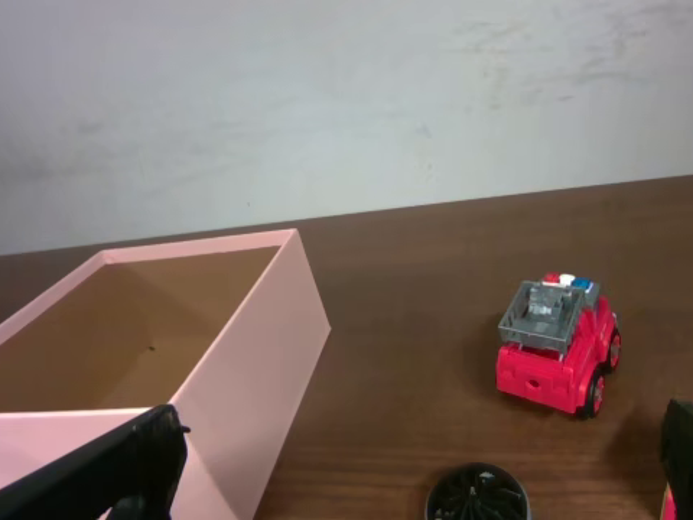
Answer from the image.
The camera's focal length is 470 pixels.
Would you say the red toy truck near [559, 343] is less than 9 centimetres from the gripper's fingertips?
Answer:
No.
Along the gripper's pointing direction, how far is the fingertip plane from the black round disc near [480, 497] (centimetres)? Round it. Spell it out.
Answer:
Nine centimetres.
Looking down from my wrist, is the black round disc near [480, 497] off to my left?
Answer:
No.
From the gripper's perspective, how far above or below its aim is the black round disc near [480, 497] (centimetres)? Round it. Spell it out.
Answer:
Down: fourteen centimetres.
